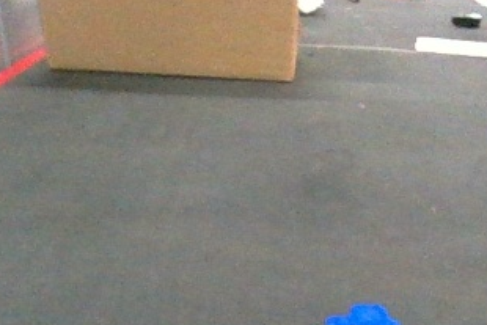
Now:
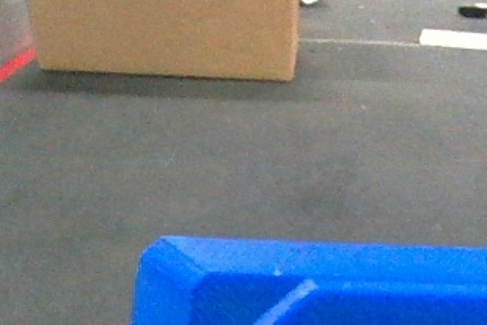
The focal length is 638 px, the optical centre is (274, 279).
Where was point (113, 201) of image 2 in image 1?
[125, 185]
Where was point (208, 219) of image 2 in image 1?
[216, 200]
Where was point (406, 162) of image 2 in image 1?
[402, 154]
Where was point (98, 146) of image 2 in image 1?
[108, 137]
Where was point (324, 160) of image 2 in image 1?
[325, 151]
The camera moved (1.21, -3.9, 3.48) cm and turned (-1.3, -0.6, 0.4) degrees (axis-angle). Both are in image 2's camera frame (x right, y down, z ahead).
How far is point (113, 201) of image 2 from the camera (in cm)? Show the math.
In image 1: (125, 185)
Lens distortion: small
Corrected for the turn = (125, 185) rotated by (1.3, 0.6, -0.4) degrees = (131, 171)
Parallax in y = 171 − 201 = -30 px
Pixels from centre = 171 − 279 = -108 px
Depth = (focal length × move down − pixels from centre × move ahead) ÷ parallax = (638 × (-3.9) − (-108) × 3.48) ÷ (-30) = (-2488.2 − (-375.84)) ÷ (-30) = -2112.36 ÷ (-30) = 70.4 cm
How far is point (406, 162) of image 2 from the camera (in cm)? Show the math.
In image 1: (402, 154)
Lens distortion: small
Corrected for the turn = (402, 154) rotated by (1.3, 0.6, -0.4) degrees = (409, 138)
Parallax in y = 138 − 162 = -24 px
Pixels from centre = 138 − 279 = -141 px
Depth = (focal length × move down − pixels from centre × move ahead) ÷ parallax = (638 × (-3.9) − (-141) × 3.48) ÷ (-24) = (-2488.2 − (-490.68)) ÷ (-24) = -1997.52 ÷ (-24) = 83.2 cm
